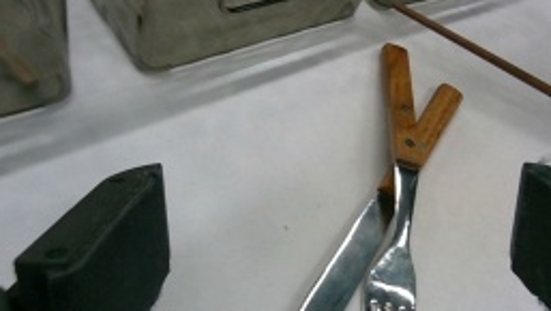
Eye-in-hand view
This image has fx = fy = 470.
Measured from the camera, the point at (x=301, y=78) is 255 mm away.
Measured from the camera, the point at (x=277, y=183) is 212 mm away.
Measured from the camera, the point at (x=35, y=166) is 185 mm away.
Measured from the camera, the point at (x=273, y=239) is 195 mm away.
Measured from the camera, the point at (x=329, y=215) is 210 mm away.
